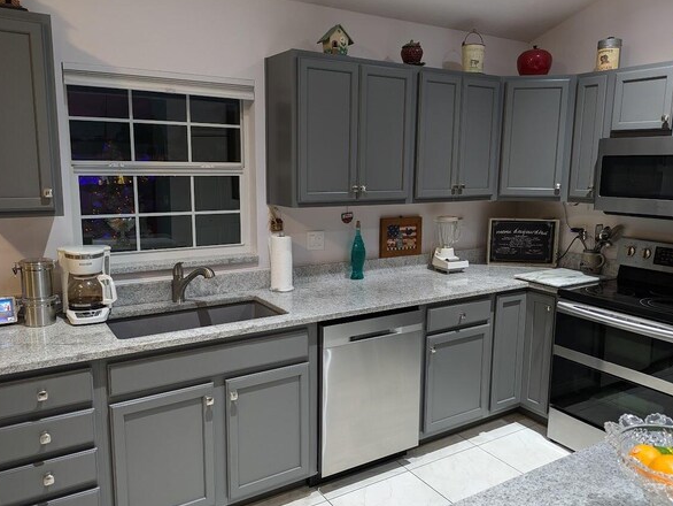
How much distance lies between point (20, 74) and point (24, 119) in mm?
167

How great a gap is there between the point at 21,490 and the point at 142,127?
5.61 feet

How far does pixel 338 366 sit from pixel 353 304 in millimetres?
318

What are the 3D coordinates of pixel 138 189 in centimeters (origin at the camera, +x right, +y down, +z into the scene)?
(-103, -33, 276)

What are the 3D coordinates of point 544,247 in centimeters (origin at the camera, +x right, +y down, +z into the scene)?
(146, -4, 372)

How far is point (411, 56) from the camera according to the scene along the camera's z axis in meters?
3.10

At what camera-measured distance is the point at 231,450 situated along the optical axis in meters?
2.39

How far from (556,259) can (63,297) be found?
307 cm

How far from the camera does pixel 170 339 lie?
84.8 inches

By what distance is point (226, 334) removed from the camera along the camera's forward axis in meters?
2.27

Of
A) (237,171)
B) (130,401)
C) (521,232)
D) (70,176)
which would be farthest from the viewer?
(521,232)

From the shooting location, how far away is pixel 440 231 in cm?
363

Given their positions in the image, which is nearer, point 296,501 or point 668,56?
point 296,501

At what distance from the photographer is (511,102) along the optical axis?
3407 millimetres

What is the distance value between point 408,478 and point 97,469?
154cm

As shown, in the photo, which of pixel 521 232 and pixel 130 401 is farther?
pixel 521 232

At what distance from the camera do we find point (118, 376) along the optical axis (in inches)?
82.3

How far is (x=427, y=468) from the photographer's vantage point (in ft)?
9.55

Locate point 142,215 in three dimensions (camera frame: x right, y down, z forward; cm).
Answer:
(-101, -19, 279)

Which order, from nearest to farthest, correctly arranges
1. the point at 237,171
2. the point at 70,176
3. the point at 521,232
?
the point at 70,176, the point at 237,171, the point at 521,232

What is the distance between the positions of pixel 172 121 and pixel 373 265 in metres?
1.49

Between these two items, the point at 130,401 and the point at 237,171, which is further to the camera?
the point at 237,171

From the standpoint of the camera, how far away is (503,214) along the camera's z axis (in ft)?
13.2
